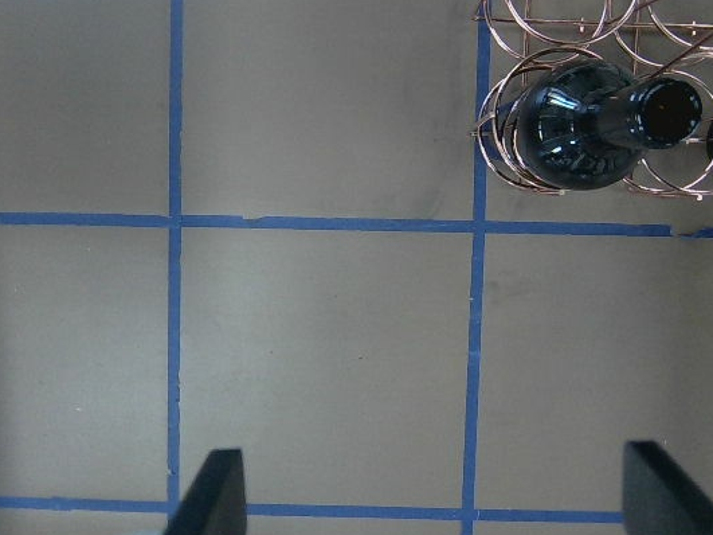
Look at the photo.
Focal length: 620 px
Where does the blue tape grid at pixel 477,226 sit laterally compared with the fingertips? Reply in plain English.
6.3 centimetres to the right or so.
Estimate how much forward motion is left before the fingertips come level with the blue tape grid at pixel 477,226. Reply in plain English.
It's 34.4 centimetres.
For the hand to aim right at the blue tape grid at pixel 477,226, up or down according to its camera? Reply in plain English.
Should be up.
